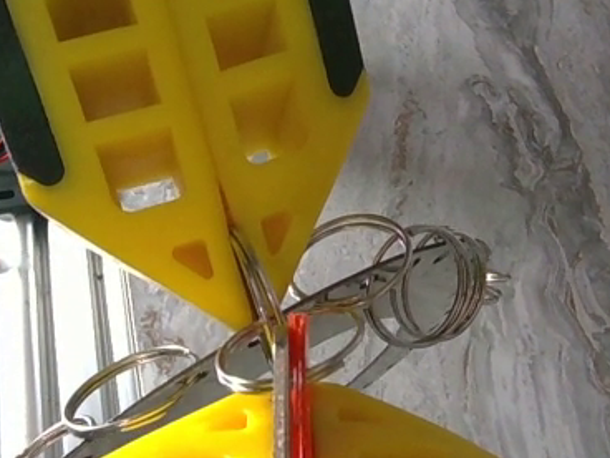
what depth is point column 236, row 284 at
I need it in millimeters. About 94 mm
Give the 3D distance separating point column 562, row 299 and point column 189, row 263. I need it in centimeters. About 36 cm
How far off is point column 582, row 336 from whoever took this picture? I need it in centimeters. About 40 cm
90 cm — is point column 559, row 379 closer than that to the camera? Yes
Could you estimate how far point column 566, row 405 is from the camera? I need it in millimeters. About 373 mm
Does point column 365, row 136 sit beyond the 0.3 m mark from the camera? Yes
